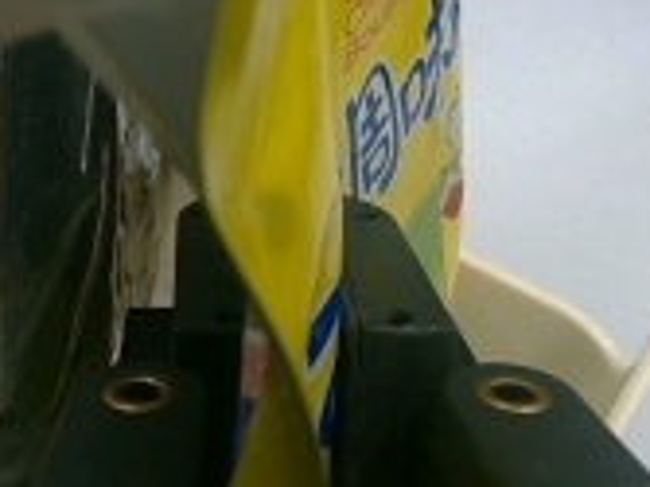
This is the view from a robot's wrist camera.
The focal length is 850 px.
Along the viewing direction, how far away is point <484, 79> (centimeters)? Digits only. 37.3
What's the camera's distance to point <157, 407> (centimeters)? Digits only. 7.4
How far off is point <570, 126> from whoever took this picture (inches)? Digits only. 13.8
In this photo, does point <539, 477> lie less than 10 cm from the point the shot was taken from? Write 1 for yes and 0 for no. 1
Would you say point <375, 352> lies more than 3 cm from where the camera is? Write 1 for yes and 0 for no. 1
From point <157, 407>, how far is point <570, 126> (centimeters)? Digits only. 30.2
